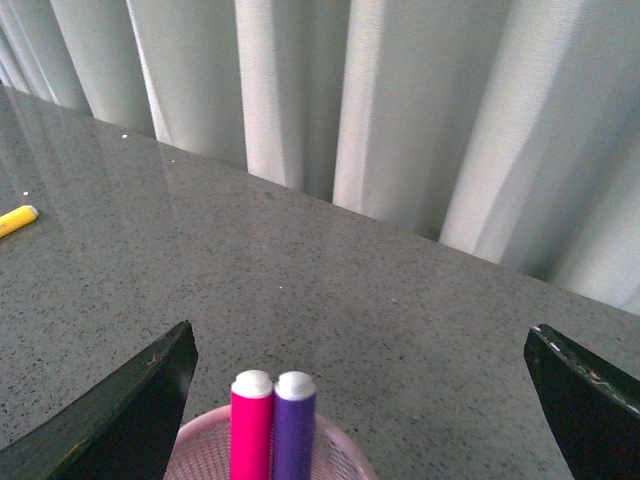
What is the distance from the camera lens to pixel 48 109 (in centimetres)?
61.2

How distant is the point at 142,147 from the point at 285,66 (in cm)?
25.1

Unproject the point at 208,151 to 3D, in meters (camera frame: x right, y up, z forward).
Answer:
(-0.149, 0.124, 0.530)

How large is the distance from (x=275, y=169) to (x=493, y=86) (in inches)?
9.51

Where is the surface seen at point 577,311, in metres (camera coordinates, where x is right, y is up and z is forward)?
(0.220, -0.057, 0.338)

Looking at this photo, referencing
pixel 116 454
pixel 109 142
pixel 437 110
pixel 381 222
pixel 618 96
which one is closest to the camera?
pixel 116 454

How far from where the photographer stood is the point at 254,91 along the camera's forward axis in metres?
0.41

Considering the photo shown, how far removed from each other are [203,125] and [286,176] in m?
0.14

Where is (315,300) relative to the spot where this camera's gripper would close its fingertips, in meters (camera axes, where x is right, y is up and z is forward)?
(-0.012, -0.024, 0.233)

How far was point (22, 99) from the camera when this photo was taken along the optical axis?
25.24 inches

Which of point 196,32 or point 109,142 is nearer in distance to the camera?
point 196,32

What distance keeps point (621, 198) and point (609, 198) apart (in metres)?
0.01

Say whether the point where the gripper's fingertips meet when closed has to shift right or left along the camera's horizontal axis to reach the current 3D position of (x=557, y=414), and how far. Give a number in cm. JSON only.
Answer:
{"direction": "right", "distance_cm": 4.4}

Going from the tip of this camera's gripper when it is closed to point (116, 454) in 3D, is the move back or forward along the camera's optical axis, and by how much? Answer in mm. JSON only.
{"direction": "back", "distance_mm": 31}

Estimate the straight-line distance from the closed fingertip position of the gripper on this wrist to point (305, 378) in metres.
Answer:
0.05

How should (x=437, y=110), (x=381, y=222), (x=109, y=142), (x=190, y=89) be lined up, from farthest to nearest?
(x=109, y=142), (x=190, y=89), (x=381, y=222), (x=437, y=110)

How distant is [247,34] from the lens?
0.37 m

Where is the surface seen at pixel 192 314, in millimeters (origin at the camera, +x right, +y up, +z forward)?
(-102, -55, 316)

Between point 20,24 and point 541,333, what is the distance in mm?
734

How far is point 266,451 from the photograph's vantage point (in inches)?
5.64

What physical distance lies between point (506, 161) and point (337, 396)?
0.23 metres

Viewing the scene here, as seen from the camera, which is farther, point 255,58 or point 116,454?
point 255,58

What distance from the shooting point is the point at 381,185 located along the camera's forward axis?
1.353ft

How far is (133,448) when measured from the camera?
2.94 inches

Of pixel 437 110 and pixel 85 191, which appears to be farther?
pixel 85 191

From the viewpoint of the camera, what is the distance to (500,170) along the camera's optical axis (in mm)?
329

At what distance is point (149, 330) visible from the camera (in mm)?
302
